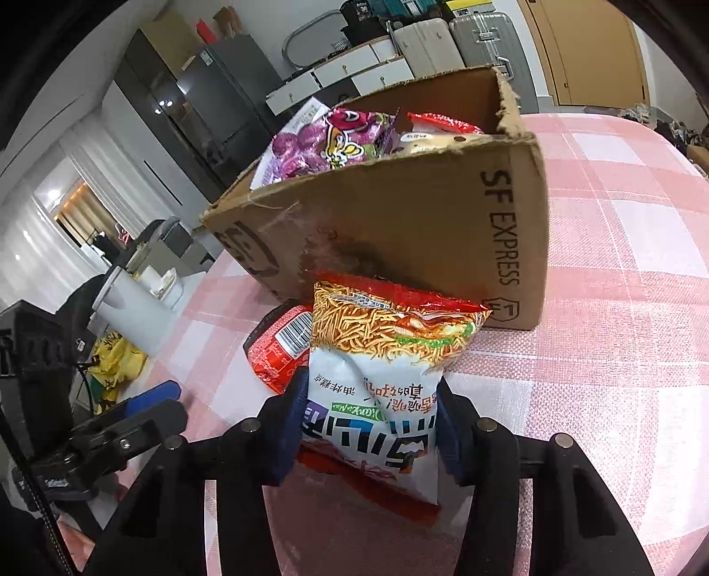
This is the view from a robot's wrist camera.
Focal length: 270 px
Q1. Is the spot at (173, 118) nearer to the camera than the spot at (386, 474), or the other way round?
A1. spot at (386, 474)

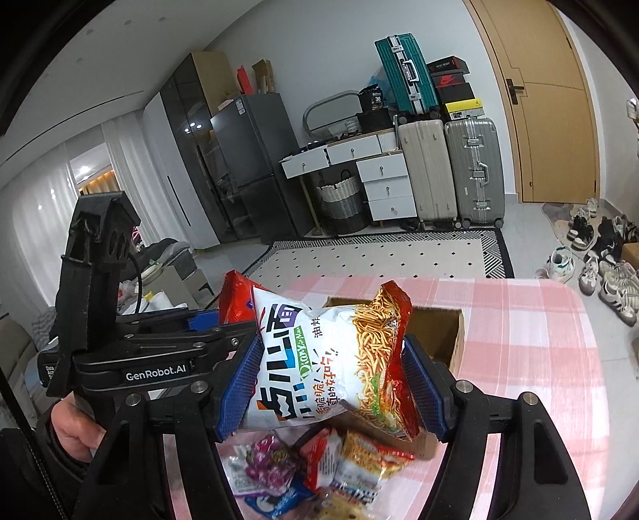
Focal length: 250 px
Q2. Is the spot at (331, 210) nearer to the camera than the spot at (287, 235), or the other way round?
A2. spot at (331, 210)

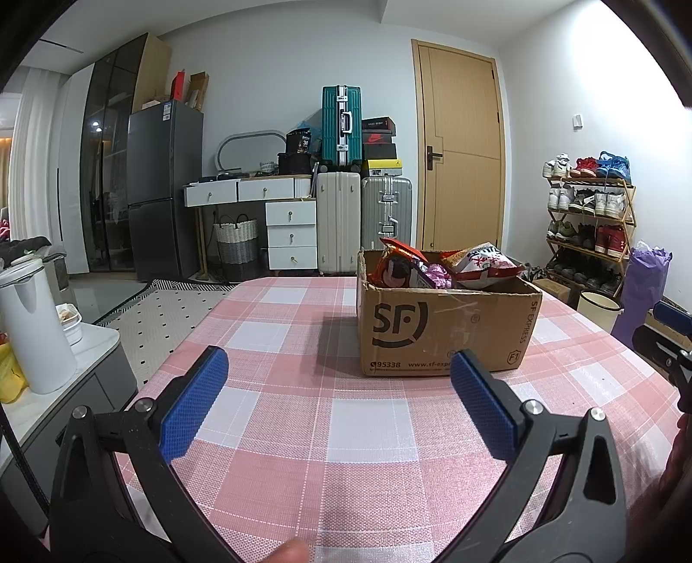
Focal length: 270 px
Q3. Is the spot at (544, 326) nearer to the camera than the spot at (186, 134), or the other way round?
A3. spot at (544, 326)

